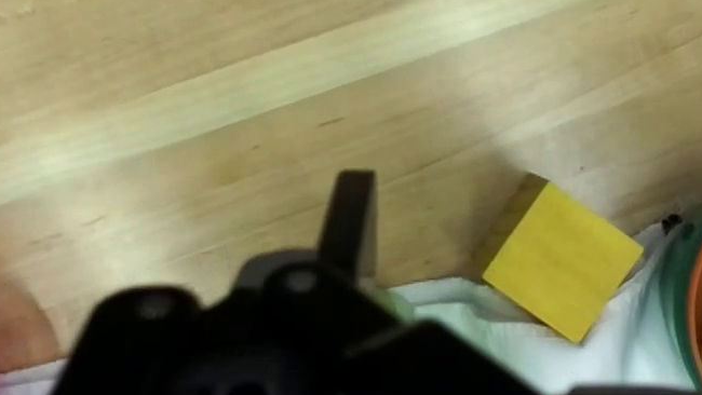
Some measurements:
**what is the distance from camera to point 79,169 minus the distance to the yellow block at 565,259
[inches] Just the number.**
2.4

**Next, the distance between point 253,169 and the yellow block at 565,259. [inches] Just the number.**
6.1

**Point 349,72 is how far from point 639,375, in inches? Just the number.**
7.9

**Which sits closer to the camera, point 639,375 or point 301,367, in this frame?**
point 301,367

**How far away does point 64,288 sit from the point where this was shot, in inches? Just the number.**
15.8

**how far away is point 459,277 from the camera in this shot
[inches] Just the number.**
15.3

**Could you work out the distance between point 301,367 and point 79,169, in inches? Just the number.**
12.3

